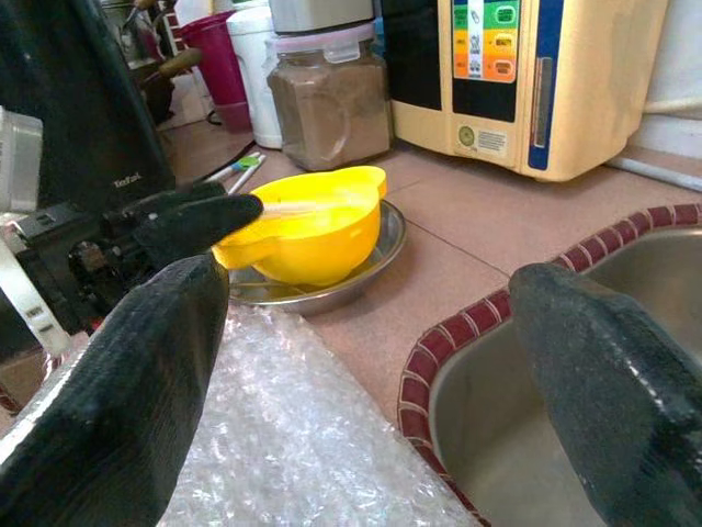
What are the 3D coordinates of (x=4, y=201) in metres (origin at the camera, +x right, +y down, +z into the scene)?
(-0.134, -0.022, 0.171)

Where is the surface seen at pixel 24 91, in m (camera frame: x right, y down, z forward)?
(-0.272, -0.139, 0.369)

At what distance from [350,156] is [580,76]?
240 millimetres

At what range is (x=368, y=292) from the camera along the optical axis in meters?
0.313

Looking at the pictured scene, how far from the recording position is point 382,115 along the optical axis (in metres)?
0.489

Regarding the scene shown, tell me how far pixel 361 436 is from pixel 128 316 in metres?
0.119

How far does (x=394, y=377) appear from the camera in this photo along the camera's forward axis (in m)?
0.246

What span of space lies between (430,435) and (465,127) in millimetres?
295

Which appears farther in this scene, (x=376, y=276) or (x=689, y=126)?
(x=689, y=126)

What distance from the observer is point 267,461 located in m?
0.168

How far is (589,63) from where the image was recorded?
322 mm

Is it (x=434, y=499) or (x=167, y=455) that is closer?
(x=167, y=455)

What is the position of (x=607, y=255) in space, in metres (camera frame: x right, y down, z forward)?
(0.193, -0.002, 0.328)

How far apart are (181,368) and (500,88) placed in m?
0.369

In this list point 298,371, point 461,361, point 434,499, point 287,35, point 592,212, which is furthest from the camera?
point 287,35

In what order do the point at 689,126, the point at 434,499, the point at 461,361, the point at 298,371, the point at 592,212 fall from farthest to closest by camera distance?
the point at 689,126, the point at 592,212, the point at 461,361, the point at 298,371, the point at 434,499

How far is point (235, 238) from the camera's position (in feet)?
0.915

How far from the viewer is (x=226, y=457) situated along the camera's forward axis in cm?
17.5

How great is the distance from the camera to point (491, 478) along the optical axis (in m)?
0.334

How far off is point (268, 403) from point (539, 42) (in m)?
0.316

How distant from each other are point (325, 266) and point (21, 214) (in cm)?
16.2

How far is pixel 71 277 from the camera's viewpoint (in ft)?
0.628

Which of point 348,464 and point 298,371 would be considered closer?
point 348,464
